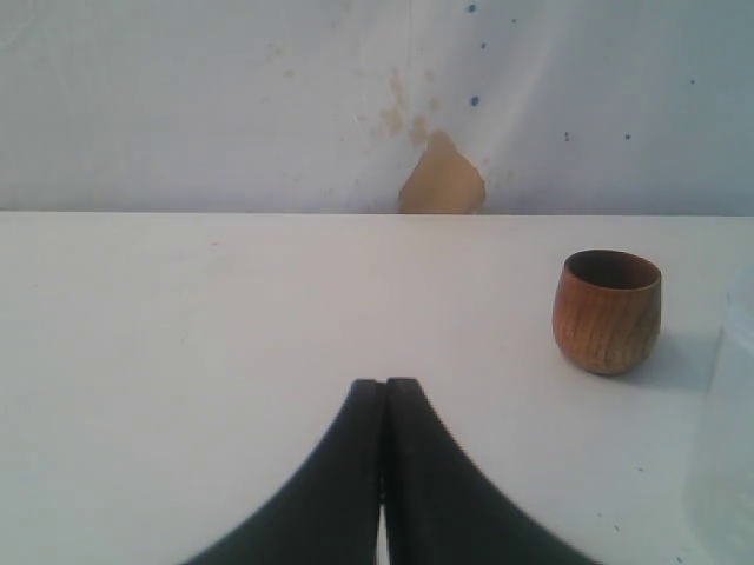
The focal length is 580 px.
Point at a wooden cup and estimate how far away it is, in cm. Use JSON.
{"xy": [607, 311], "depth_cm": 34.9}
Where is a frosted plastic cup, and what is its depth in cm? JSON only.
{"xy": [725, 460], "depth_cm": 24.6}
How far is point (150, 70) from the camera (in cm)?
62.1
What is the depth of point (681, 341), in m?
0.41
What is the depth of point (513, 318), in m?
0.45
